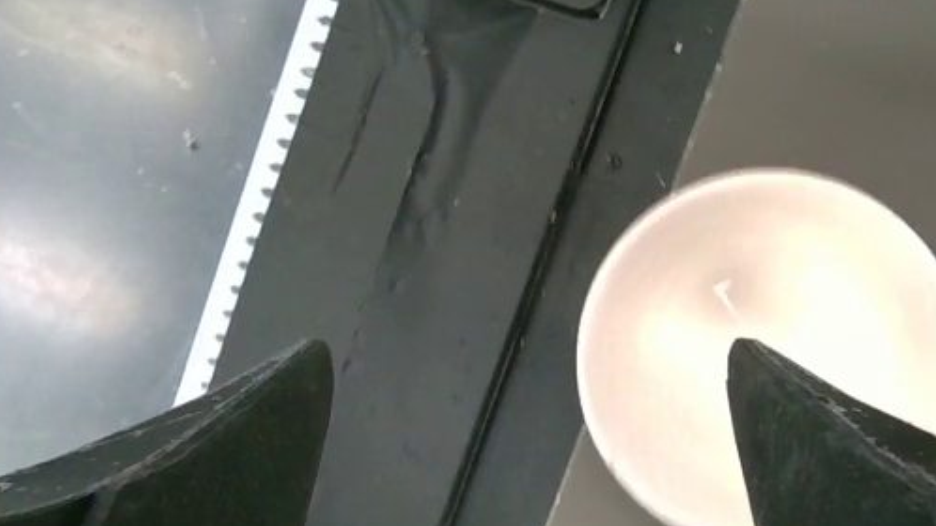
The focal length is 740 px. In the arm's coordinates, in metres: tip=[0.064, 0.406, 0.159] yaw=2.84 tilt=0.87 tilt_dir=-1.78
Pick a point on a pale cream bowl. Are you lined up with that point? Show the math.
Pale cream bowl: pixel (670, 346)
Going straight down, the gripper lands at: (573, 302)
Gap right in the picture ~ 0.036 m
Gap up in the picture ~ -0.012 m
Picture right, in the arm's axes = (cos(yaw), sin(yaw)) = (cos(2.84), sin(2.84)) = (-0.955, 0.297)
Picture up, in the arm's axes = (-sin(yaw), cos(yaw)) = (-0.297, -0.955)
Move = gap right * picture right + gap up * picture up = 0.036 * (-0.955, 0.297) + (-0.012) * (-0.297, -0.955) = (-0.031, 0.022) m
New position = tip + move = (0.064, 0.406) + (-0.031, 0.022) = (0.033, 0.428) m
Length of the move = sqrt((-0.031)**2 + 0.022**2) = 0.038 m
Lined up (within 0.02 m)? 0.038 >= 0.02, so no
